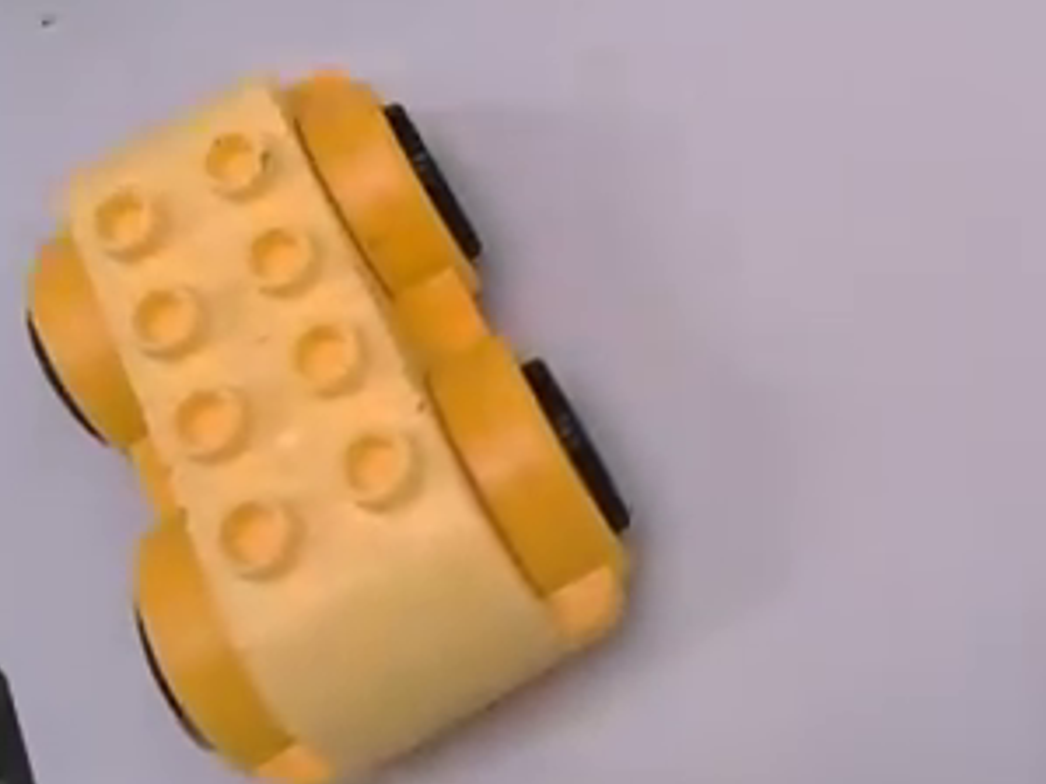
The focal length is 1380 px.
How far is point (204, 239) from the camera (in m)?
0.18
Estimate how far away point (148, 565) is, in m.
0.17
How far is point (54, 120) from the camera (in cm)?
24.0
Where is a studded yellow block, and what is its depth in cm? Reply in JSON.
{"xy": [386, 540], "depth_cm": 16.1}
